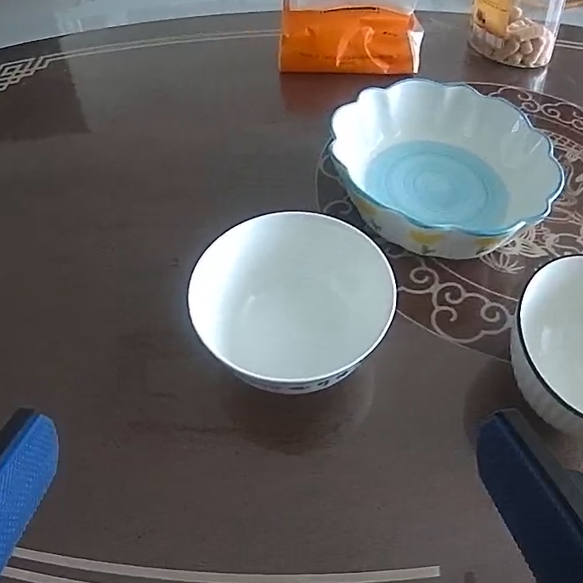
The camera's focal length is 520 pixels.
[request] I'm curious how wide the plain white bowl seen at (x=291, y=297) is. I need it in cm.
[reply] Around 10.9 centimetres
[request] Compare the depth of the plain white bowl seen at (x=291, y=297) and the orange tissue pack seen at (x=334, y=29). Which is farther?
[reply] The orange tissue pack
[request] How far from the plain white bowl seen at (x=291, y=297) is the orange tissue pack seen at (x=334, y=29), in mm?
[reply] Around 312 millimetres
